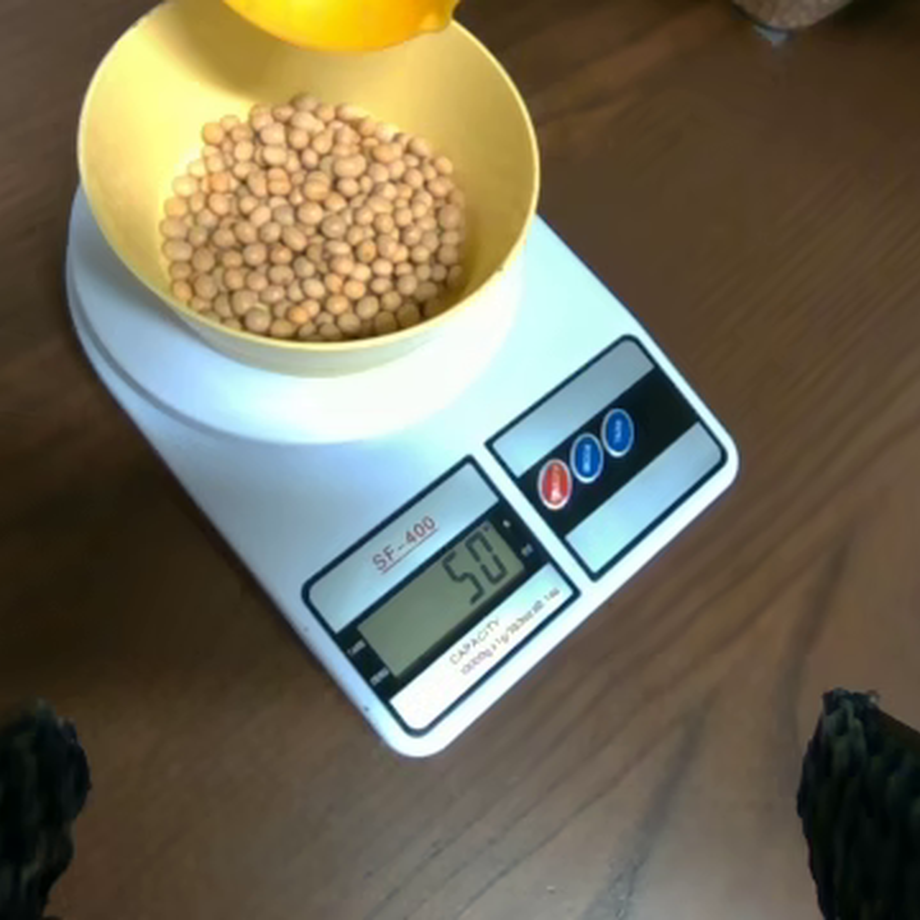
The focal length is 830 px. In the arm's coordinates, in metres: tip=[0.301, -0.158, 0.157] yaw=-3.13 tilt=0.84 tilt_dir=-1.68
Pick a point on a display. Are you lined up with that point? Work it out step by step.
Display: at (476, 571)
Going straight down, the gripper lands at: (369, 776)
Gap right in the picture: about 0.029 m
Gap up in the picture: about 0.060 m
Picture right, in the arm's axes = (cos(yaw), sin(yaw)) = (cos(-3.13), sin(-3.13)) = (-1.000, -0.012)
Picture up, in the arm's axes = (-sin(yaw), cos(yaw)) = (0.012, -1.000)
Move = gap right * picture right + gap up * picture up = 0.029 * (-1.000, -0.012) + 0.060 * (0.012, -1.000) = (-0.028, -0.060) m
Goal = tip + move = (0.301, -0.158) + (-0.028, -0.060) = (0.273, -0.218) m
Length of the move = sqrt((-0.028)^2 + (-0.060)^2) = 0.066 m
Lined up (within 0.02 m)? 0.066 >= 0.02, so no
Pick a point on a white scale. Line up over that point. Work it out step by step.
White scale: at (440, 494)
Going straight down, the gripper lands at: (369, 776)
Gap right in the picture: about 0.017 m
Gap up in the picture: about 0.082 m
Picture right, in the arm's axes = (cos(yaw), sin(yaw)) = (cos(-3.13), sin(-3.13)) = (-1.000, -0.012)
Picture up, in the arm's axes = (-sin(yaw), cos(yaw)) = (0.012, -1.000)
Move = gap right * picture right + gap up * picture up = 0.017 * (-1.000, -0.012) + 0.082 * (0.012, -1.000) = (-0.016, -0.082) m
Goal = tip + move = (0.301, -0.158) + (-0.016, -0.082) = (0.285, -0.240) m
Length of the move = sqrt((-0.016)^2 + (-0.082)^2) = 0.084 m
Lined up before the move (within 0.02 m)? 0.084 >= 0.02, so no
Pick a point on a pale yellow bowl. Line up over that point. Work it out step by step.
Pale yellow bowl: at (192, 65)
Going straight down, the gripper lands at: (369, 776)
Gap right in the picture: about -0.064 m
Gap up in the picture: about 0.190 m
Picture right, in the arm's axes = (cos(yaw), sin(yaw)) = (cos(-3.13), sin(-3.13)) = (-1.000, -0.012)
Picture up, in the arm's axes = (-sin(yaw), cos(yaw)) = (0.012, -1.000)
Move = gap right * picture right + gap up * picture up = -0.064 * (-1.000, -0.012) + 0.190 * (0.012, -1.000) = (0.066, -0.189) m
Goal = tip + move = (0.301, -0.158) + (0.066, -0.189) = (0.367, -0.347) m
Length of the move = sqrt(0.066^2 + (-0.189)^2) = 0.200 m
Lined up before the move (within 0.02 m)? 0.200 >= 0.02, so no
